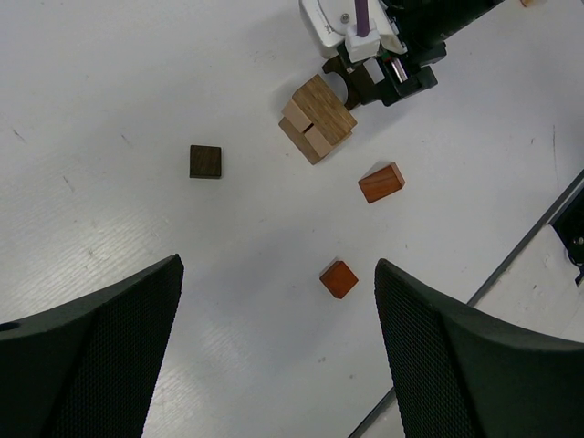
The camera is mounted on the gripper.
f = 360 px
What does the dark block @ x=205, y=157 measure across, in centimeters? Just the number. 3
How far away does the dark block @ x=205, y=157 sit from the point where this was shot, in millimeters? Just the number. 349
